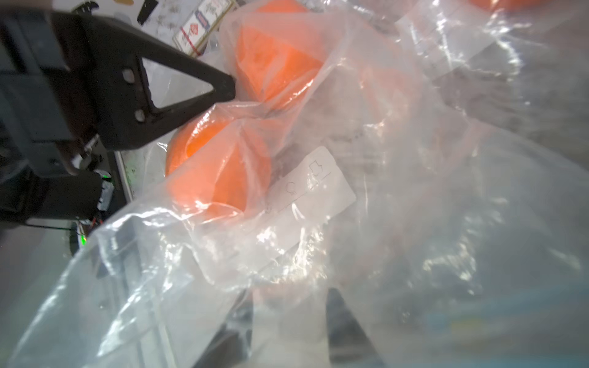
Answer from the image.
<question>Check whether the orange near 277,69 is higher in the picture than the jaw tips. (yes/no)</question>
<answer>Yes.</answer>
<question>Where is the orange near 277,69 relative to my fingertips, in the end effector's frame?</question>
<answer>The fingertips will meet the orange near 277,69 after a gripper-frame move of 1.0 centimeters to the left, 8.9 centimeters up and 8.8 centimeters forward.</answer>
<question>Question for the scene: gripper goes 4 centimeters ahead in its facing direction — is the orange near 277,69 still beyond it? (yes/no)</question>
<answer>Yes.</answer>
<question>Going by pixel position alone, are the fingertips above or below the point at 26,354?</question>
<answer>The fingertips appear above the point at 26,354 in the frame.</answer>
